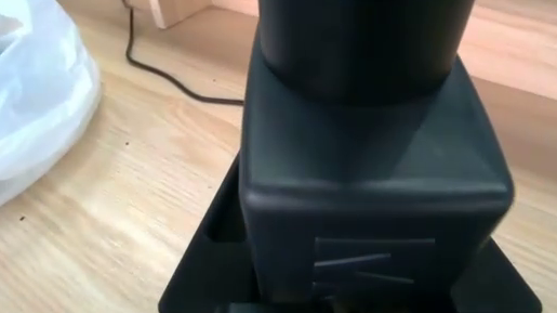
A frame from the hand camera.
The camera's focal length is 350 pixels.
<question>the spot at pixel <43, 129> or the spot at pixel <21, 226> nearer to camera</question>
<answer>the spot at pixel <21, 226></answer>
<question>the spot at pixel <233, 151> or the spot at pixel <104, 27> nearer to camera</question>
<answer>the spot at pixel <233, 151></answer>
<question>the spot at pixel <1, 206> or the spot at pixel <212, 60> nearer to camera</question>
<answer>the spot at pixel <1, 206></answer>
<question>Distance between the spot at pixel <212, 60> and the spot at pixel <43, 129> please
[centimetres]</question>
<answer>approx. 19.6 cm</answer>
<question>How far off is the spot at pixel <549, 191> from whoever took this picture? [centimetres]</question>
<answer>approx. 29.8 cm</answer>
<question>Find the real distance, not the image one, between the spot at pixel <1, 206> and the spot at pixel <104, 27>. [centimetres]</question>
<answer>approx. 31.7 cm</answer>
